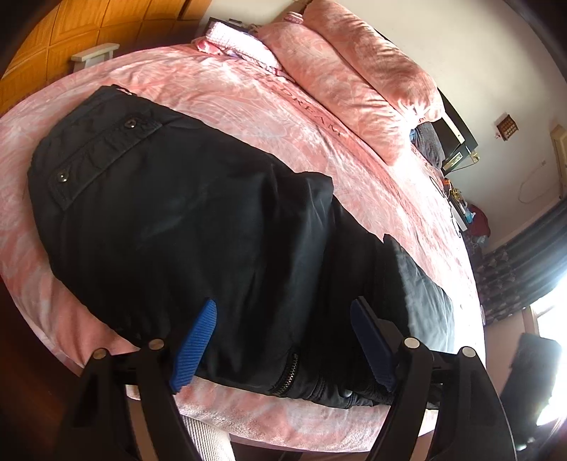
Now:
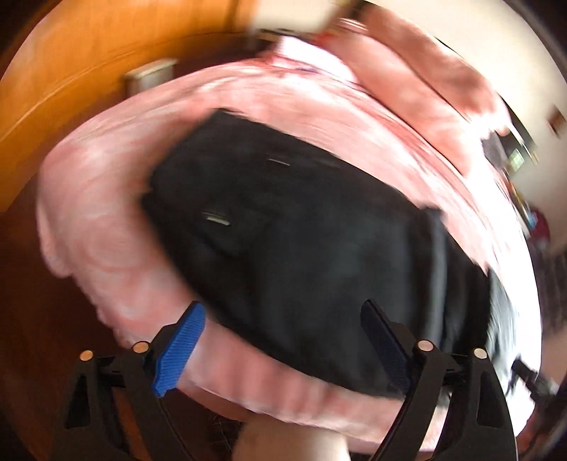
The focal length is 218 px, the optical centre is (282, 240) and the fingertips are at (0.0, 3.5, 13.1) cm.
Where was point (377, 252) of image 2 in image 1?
[216, 211]
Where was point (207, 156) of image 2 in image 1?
[77, 125]
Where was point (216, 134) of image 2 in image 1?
[93, 107]
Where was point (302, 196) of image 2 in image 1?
[140, 152]
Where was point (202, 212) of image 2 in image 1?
[56, 175]
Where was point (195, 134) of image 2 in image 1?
[77, 109]
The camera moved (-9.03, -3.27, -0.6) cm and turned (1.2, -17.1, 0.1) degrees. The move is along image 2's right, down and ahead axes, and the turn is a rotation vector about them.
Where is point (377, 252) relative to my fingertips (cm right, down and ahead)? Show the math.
Match in image 1: (216, 211)
Lens distortion: too large to triangulate
Depth ≈ 17.9 cm
Right of the camera ≈ 8.3 cm
Down from the camera ≈ 1.1 cm
From the fingertips = (right, down, depth) − fingertips = (8.3, 1.1, 17.9) − (0.0, 3.5, 13.1) = (8.3, -2.4, 4.8) cm
Between the fingers? no
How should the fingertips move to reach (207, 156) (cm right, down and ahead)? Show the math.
Match in image 1: (77, 125)
Lens distortion: too large to triangulate
Depth ≈ 17.9 cm
Right of the camera ≈ -6.9 cm
Down from the camera ≈ -7.7 cm
From the fingertips = (right, down, depth) − fingertips = (-6.9, -7.7, 17.9) − (0.0, 3.5, 13.1) = (-6.9, -11.2, 4.8) cm
Between the fingers? no
